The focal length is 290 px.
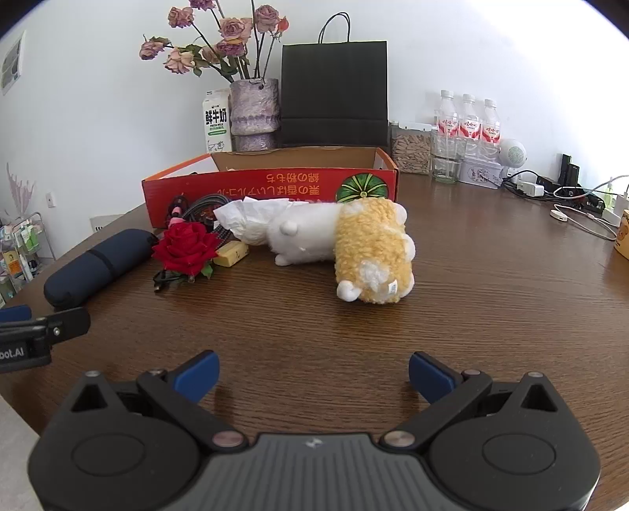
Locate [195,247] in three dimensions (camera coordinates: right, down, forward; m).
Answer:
(-0.103, -0.031, 0.235)

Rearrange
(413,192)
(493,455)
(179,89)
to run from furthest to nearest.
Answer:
(179,89), (413,192), (493,455)

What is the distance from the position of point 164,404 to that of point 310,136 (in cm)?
67.7

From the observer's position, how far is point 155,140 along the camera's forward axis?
798 mm

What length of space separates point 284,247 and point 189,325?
0.101 meters

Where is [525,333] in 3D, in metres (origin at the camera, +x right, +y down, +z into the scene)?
(0.157, 0.037, 0.176)

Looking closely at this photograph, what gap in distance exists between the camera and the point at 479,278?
23.9 centimetres

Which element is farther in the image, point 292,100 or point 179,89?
point 179,89

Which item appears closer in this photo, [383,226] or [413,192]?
[383,226]

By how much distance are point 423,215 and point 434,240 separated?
0.284 feet

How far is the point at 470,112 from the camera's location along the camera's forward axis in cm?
56.8

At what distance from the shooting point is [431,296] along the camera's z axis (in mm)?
219

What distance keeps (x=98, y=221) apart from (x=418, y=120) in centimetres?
129.9

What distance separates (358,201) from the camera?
0.767ft

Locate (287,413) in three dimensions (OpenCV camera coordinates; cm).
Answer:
(-1.4, 6.6, 13.8)

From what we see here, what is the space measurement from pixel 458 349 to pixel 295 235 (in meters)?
0.150

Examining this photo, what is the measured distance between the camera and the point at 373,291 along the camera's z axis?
189 millimetres

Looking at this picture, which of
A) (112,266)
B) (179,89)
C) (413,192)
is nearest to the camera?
(112,266)

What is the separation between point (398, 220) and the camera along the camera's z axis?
22.4 cm

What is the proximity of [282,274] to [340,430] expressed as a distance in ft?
0.490

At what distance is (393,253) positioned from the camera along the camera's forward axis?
0.184m

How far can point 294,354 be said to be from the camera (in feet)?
0.568

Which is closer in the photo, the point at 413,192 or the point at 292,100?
the point at 413,192
